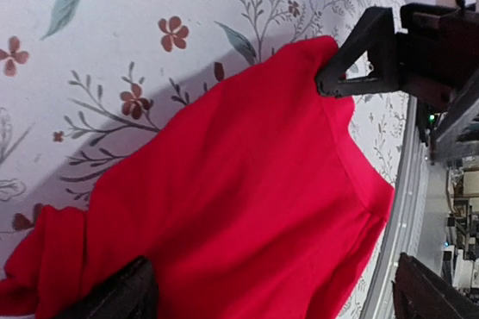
What's the camera depth reading for the red cloth at (x=255, y=206) in metres?
About 0.139 m.
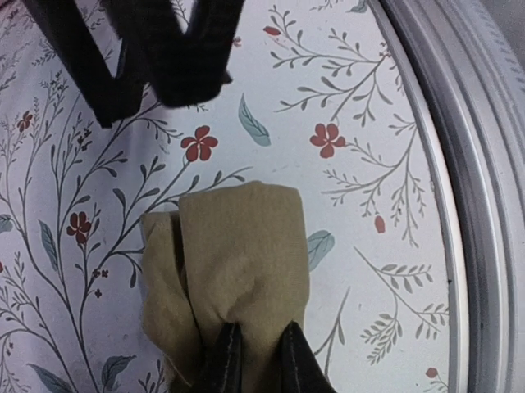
What's the camera depth reading for the tan cloth at (x=243, y=232) in metres?
About 0.088 m.
